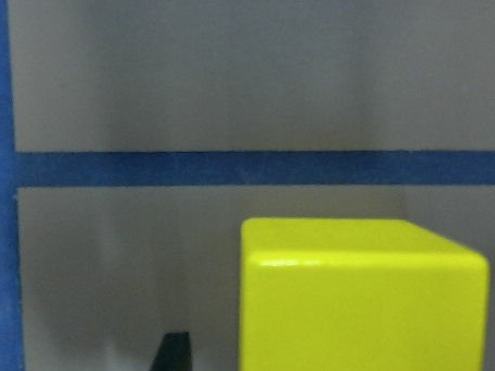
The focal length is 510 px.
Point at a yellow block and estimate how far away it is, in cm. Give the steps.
Location: (364, 311)
Edge pixels: (240, 336), (483, 336)
Size in the image = 483 - 240 = 243 px
True size: about 5.2 cm
Depth = focal length * true size / size in the image = 510 * 5.2 / 243 = 10.9 cm
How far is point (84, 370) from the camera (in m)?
0.17
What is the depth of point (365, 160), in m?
0.16
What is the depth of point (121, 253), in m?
0.16
